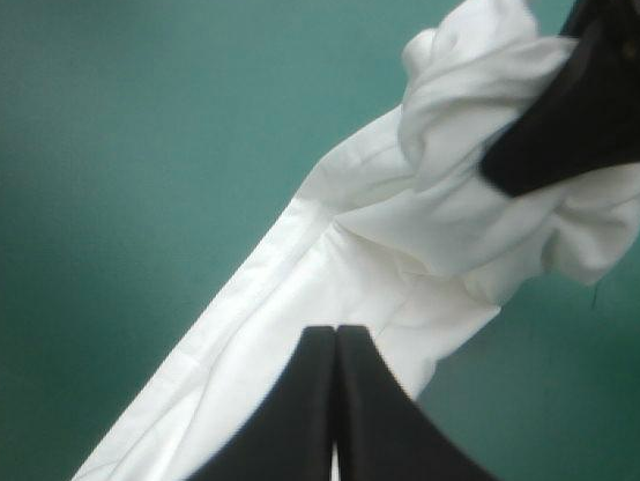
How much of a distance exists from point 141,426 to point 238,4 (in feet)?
1.007

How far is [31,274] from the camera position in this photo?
380mm

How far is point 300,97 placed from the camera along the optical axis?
417 millimetres

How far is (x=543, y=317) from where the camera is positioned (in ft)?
1.259

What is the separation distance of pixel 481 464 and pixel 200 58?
337 mm

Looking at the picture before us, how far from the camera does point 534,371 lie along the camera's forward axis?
375mm

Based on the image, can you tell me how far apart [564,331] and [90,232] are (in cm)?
32.2

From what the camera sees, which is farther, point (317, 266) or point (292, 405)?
point (317, 266)

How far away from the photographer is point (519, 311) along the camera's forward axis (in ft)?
1.260

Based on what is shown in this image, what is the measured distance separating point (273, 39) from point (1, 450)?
0.325 m

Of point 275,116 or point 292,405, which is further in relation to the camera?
point 275,116

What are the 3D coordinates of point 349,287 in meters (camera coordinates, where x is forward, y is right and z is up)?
(0.370, 0.019, -0.030)

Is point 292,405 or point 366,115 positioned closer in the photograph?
point 292,405

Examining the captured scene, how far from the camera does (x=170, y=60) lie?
16.54 inches

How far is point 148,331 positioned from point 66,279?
64 millimetres

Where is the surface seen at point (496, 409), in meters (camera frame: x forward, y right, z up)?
(0.368, 0.112, -0.108)

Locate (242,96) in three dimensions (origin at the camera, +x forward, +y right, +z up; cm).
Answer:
(41.6, -5.7, 10.6)

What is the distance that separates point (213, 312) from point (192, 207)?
7.4 centimetres

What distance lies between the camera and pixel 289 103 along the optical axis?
0.416 meters

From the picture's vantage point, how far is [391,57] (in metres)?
0.428

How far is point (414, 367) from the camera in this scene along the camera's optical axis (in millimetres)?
359
